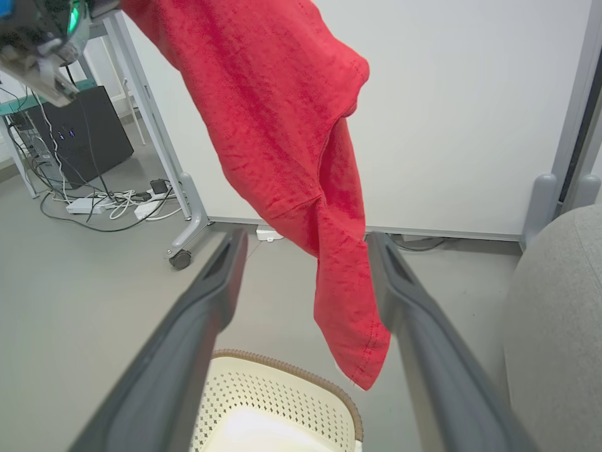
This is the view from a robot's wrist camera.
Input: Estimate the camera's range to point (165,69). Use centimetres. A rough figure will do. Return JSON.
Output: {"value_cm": 78}
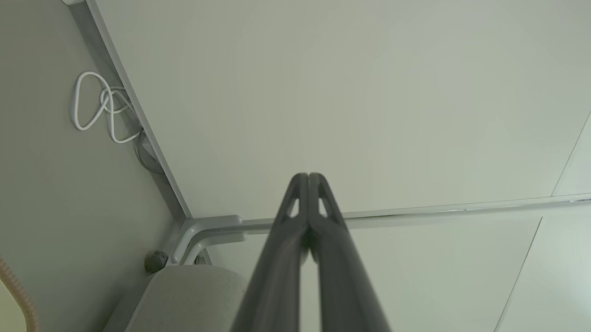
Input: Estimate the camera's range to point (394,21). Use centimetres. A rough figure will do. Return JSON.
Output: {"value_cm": 58}
